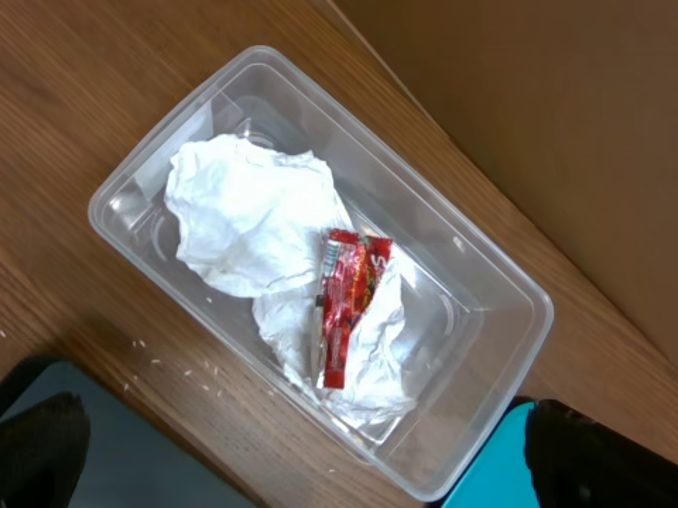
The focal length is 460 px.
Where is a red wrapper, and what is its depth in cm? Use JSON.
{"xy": [356, 254], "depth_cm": 39.9}
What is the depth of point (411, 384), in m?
0.426
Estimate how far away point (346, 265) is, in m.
0.397
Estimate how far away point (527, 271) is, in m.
0.481
